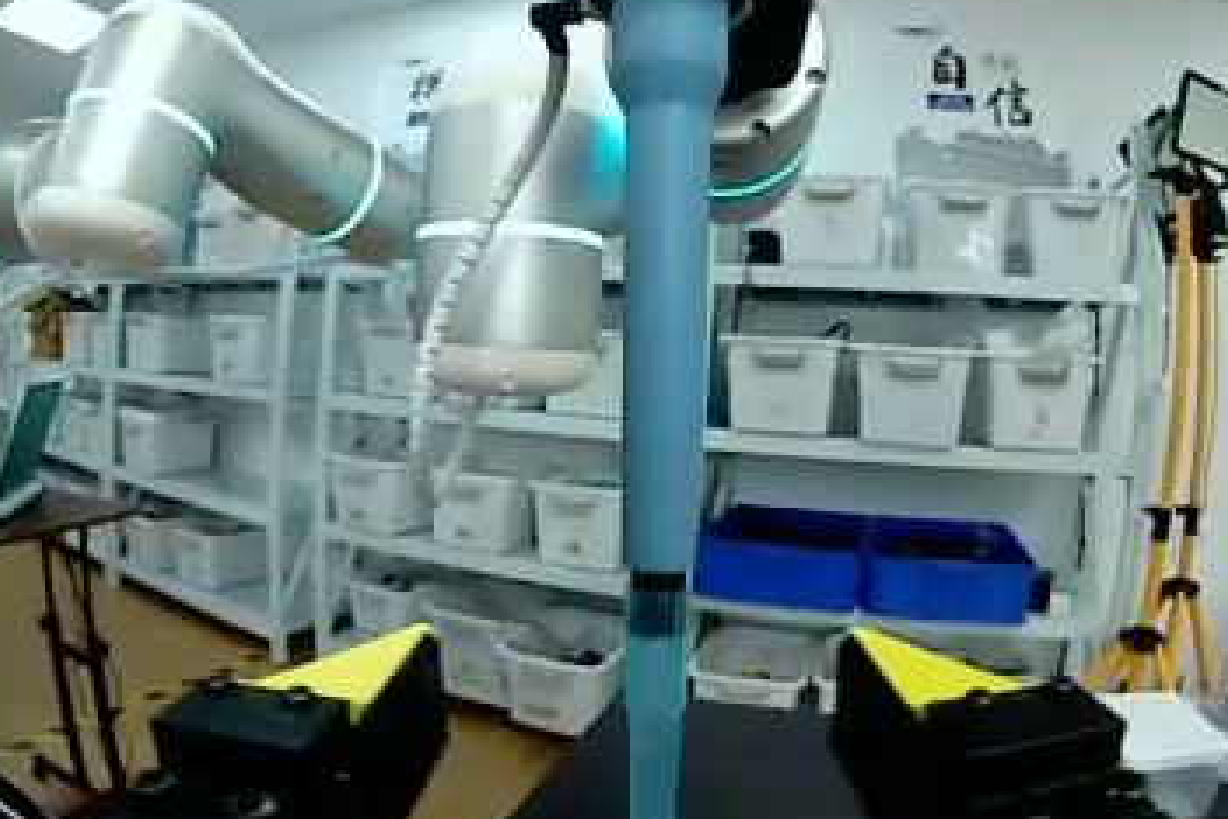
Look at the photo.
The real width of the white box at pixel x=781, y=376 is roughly 25 cm.
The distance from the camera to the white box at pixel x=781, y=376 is 175 cm.
